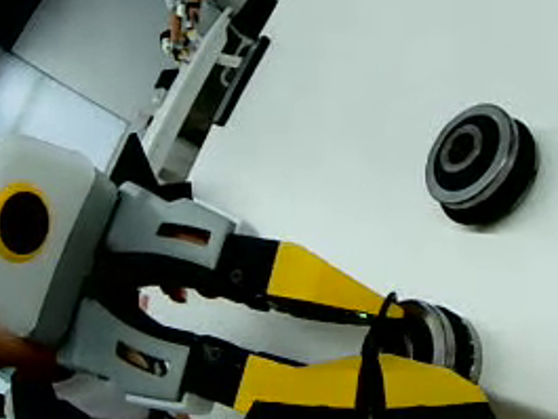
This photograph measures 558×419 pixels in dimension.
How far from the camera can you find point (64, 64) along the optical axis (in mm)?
3827

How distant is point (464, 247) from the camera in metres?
0.156

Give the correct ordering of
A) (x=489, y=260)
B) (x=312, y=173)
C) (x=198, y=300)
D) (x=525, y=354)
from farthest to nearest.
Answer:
(x=198, y=300) → (x=312, y=173) → (x=489, y=260) → (x=525, y=354)

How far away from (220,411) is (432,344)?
201 millimetres

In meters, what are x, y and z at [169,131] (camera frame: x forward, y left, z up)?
(2.066, 0.530, 0.355)

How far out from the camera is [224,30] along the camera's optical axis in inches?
79.78

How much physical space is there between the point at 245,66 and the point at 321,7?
0.618 ft

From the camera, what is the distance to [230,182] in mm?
483

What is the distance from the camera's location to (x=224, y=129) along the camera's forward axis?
0.652 m

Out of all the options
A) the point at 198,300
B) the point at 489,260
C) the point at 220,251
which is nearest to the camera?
the point at 489,260

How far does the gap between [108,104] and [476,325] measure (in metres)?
4.352

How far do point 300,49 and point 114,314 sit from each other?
398 millimetres

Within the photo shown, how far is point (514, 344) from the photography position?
12.0cm

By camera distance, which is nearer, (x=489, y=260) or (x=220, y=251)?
(x=489, y=260)

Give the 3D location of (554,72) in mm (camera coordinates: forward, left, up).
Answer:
(143, -106, 52)

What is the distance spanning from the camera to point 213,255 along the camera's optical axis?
164mm

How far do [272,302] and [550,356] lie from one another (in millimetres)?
91

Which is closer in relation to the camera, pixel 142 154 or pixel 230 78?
pixel 142 154

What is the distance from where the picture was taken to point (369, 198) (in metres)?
0.228

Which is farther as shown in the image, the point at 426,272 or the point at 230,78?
the point at 230,78

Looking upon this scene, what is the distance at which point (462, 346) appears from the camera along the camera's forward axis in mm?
126

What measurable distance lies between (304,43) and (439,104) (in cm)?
30.5

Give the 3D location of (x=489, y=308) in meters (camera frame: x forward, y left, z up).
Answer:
(0.135, -0.068, -0.035)
